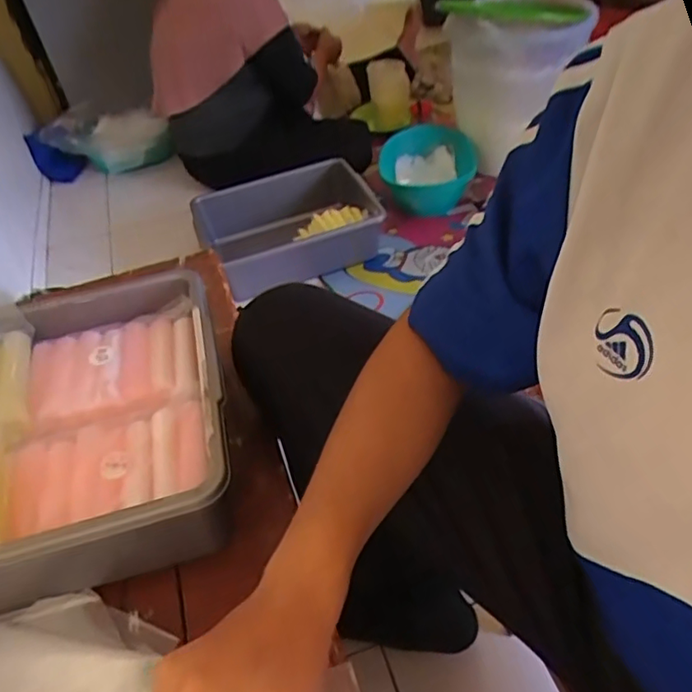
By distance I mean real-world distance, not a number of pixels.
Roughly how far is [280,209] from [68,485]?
115.1cm

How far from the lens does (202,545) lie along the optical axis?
533 mm

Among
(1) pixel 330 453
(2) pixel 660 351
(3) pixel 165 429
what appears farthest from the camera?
(3) pixel 165 429

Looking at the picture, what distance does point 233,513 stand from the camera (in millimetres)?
553

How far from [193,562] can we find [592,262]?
424 mm

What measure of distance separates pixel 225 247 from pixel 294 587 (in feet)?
4.332

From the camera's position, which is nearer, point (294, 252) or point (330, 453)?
point (330, 453)

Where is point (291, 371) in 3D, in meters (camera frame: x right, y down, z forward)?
(-0.056, 0.026, 0.612)

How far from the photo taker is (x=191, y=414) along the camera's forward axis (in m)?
0.545

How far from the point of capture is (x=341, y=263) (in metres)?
1.333

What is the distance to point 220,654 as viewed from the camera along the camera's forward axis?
0.288 m

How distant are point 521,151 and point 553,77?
1248mm

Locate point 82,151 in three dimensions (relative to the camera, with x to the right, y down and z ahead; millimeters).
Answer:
(-940, -694, 2118)

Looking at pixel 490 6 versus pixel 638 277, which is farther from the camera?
pixel 490 6

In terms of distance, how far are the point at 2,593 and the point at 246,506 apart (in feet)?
0.694

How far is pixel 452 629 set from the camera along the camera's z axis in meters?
0.721

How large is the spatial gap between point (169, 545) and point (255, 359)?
18.6 centimetres

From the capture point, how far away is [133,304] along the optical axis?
66.3cm

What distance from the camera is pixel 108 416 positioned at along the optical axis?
1.840 ft

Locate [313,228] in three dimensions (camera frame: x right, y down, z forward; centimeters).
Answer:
(-7.1, -26.1, 131.1)

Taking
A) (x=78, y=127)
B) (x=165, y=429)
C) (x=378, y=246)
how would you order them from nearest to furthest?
(x=165, y=429), (x=378, y=246), (x=78, y=127)

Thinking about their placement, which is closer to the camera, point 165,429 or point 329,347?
point 165,429

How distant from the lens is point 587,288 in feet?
0.939
